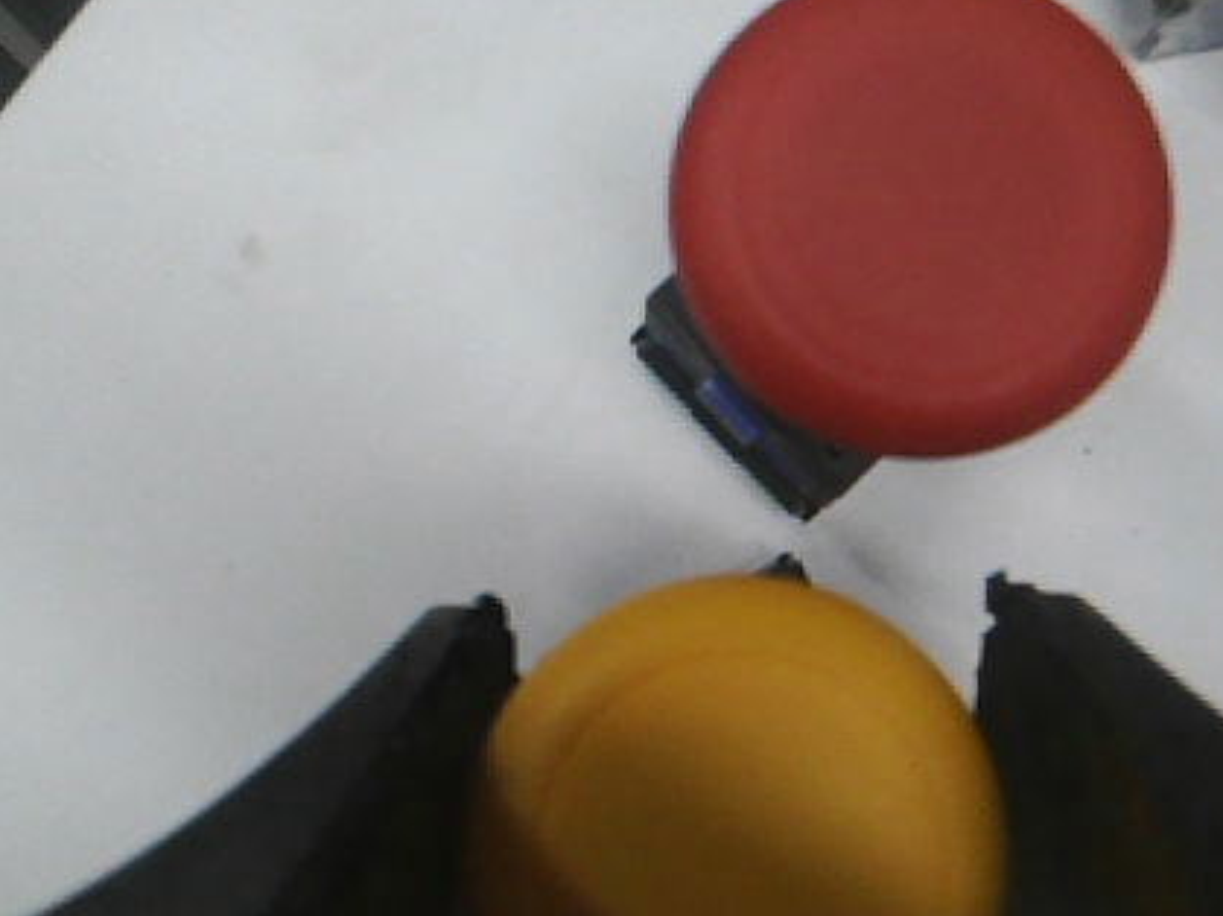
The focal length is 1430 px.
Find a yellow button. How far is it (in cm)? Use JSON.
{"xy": [737, 864], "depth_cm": 10.1}
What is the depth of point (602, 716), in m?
0.103
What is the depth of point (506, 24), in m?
0.190
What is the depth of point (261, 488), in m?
0.176
